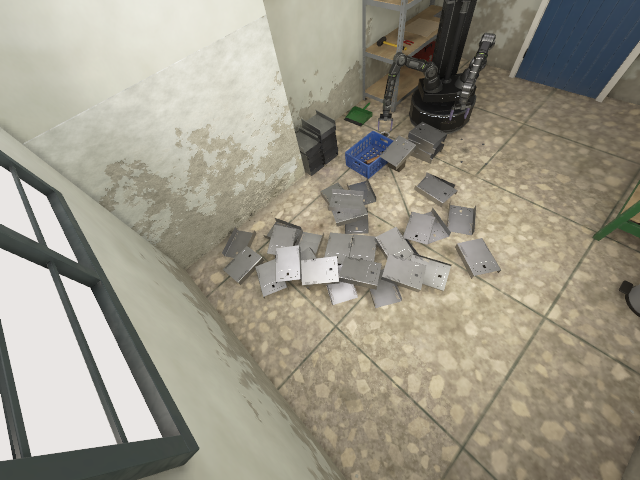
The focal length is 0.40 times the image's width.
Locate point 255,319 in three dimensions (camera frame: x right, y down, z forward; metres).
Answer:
(-0.471, 0.580, 1.974)

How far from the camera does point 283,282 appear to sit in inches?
80.19

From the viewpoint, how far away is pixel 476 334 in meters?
1.725

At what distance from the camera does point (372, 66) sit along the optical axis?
9.880ft

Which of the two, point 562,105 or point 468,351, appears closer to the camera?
point 468,351

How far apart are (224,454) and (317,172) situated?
7.734ft

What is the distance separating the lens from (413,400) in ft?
5.204

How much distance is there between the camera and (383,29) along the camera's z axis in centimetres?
281.3

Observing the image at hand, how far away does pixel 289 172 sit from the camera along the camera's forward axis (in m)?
2.496

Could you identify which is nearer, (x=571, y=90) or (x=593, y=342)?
(x=593, y=342)

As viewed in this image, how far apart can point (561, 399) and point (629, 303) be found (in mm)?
785

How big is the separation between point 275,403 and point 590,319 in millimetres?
1967

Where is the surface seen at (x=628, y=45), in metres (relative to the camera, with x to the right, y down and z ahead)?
(2.638, -1.663, 2.312)

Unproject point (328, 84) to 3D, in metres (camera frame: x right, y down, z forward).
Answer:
(0.085, -1.557, 2.708)

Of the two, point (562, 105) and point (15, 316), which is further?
point (562, 105)

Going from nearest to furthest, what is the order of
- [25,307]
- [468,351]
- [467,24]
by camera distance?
[25,307]
[468,351]
[467,24]

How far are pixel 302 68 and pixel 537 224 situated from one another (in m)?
2.316

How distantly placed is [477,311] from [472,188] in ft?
3.580

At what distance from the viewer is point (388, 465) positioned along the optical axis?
4.755 feet

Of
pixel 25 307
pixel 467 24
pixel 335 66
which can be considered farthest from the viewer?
pixel 335 66

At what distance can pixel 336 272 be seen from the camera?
1908 millimetres

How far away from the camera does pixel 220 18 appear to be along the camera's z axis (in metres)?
1.442

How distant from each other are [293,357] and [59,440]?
1.553 meters
